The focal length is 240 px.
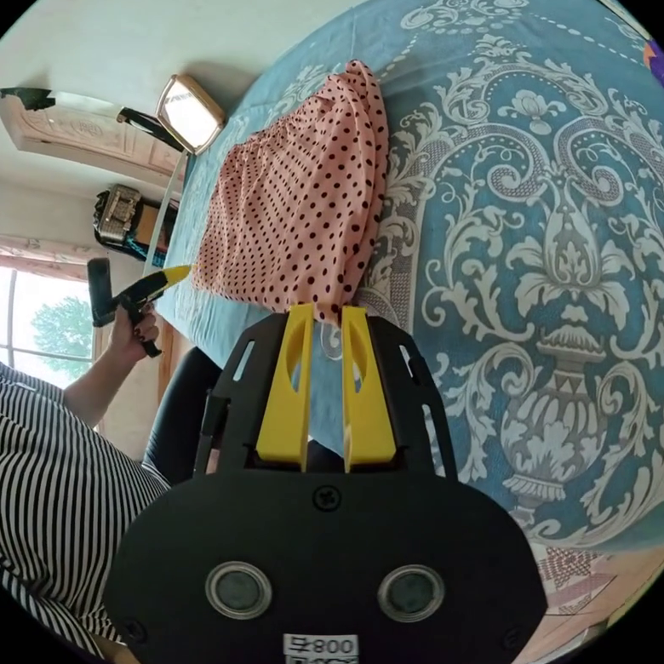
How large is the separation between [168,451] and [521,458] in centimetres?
68.3

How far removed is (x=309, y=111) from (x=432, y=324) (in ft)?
1.473

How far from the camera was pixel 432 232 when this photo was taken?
0.681 ft

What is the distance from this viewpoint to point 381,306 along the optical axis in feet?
0.789

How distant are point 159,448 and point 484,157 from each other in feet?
2.682

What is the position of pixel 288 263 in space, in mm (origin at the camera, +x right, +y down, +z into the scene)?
(-57, -89, 299)

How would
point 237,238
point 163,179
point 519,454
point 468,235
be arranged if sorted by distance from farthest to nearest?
point 163,179, point 237,238, point 468,235, point 519,454

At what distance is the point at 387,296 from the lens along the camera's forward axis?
0.780ft

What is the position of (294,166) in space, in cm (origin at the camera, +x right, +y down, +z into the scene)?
(-6.4, -28.7, 35.1)

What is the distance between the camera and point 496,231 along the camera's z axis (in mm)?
167

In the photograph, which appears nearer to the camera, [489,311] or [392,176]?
[489,311]

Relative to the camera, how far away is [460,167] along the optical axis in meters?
0.187

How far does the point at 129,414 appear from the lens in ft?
10.502

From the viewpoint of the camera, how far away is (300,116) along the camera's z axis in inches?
14.10

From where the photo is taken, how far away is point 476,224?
0.179 meters

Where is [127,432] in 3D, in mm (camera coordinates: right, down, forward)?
(-3698, 1897, 3164)

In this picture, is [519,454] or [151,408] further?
[151,408]

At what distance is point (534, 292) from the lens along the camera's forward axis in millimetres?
146

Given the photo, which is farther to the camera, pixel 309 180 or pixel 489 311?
pixel 309 180

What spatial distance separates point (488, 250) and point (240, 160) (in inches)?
26.29

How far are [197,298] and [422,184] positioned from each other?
68.4 cm

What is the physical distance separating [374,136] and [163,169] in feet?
9.475

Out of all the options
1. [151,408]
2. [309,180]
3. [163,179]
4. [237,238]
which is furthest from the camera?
[151,408]
